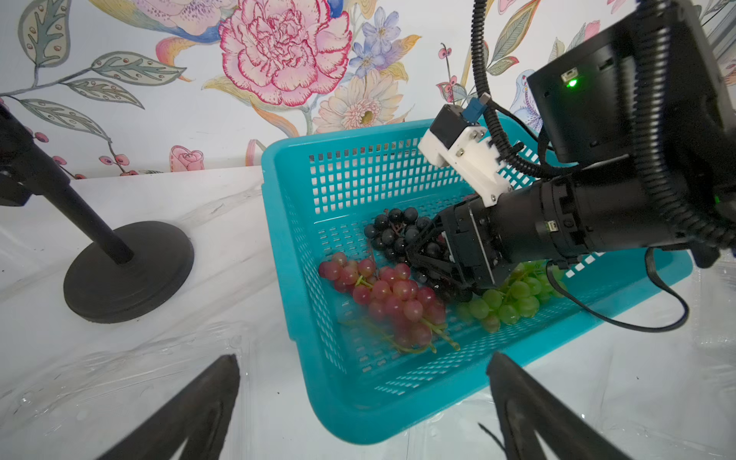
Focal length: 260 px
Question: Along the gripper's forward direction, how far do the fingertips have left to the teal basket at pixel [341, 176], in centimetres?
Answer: 23.9 centimetres forward.

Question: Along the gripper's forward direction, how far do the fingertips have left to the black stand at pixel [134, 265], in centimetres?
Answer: 15.6 centimetres forward.

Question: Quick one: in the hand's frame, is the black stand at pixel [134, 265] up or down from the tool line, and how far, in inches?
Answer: Move the gripper 2.6 inches down.

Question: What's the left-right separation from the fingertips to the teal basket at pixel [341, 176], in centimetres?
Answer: That's 2.8 centimetres left.

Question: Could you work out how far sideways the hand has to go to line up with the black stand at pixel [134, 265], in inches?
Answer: Best guess: 9.3 inches left.

